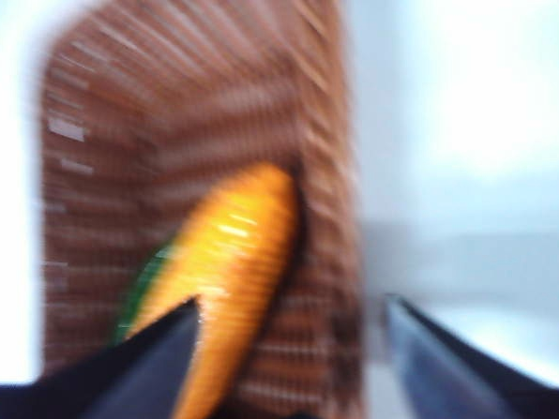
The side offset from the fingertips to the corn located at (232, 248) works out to 0.026m to the left.
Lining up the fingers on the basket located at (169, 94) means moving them 0.074m to the left and 0.053m up.
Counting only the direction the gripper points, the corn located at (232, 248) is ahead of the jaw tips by 0.053m.
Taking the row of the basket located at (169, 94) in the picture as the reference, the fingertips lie below it.
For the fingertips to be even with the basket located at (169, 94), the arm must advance 0.156m.
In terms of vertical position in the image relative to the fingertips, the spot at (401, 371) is further down.
